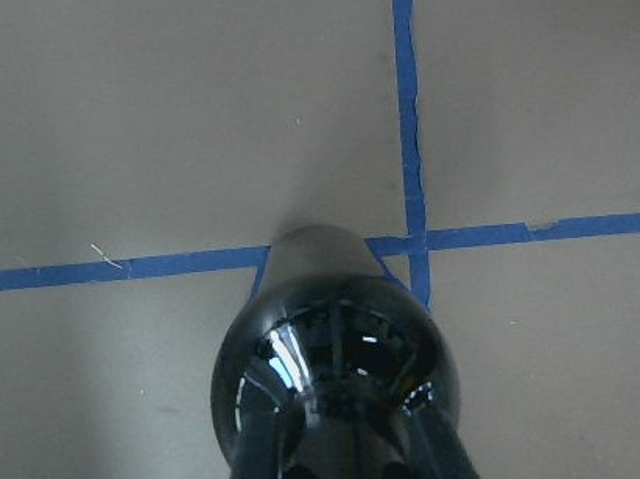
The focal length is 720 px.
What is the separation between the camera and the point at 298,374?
0.190m

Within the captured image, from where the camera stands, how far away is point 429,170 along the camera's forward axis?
35.6cm

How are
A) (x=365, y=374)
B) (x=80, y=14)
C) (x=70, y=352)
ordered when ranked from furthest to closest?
1. (x=70, y=352)
2. (x=80, y=14)
3. (x=365, y=374)

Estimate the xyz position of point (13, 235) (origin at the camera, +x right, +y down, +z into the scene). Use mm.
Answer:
(-151, -2, 350)

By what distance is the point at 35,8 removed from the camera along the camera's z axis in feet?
1.098

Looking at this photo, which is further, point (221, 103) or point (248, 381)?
point (221, 103)

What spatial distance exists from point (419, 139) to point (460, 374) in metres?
0.121

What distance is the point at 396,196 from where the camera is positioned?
0.357 m

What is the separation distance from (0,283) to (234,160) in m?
0.130

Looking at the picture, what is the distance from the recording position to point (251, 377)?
7.90 inches

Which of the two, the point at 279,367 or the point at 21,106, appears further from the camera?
the point at 21,106

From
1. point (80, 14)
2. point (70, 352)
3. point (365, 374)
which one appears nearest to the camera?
point (365, 374)

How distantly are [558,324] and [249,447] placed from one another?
0.268 m

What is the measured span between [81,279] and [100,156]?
62 millimetres

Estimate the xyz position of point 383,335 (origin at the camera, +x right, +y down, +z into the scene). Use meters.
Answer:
(0.017, 0.026, 0.199)

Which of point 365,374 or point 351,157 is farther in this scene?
point 351,157

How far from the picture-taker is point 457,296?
0.366 metres

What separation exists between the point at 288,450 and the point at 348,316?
6.0cm

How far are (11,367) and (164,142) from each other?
0.447ft

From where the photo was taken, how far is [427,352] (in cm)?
20.3

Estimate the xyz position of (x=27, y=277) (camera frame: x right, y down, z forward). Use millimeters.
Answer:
(-145, 19, 353)

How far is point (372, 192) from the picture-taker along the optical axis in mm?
356

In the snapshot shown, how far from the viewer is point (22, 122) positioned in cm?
34.2
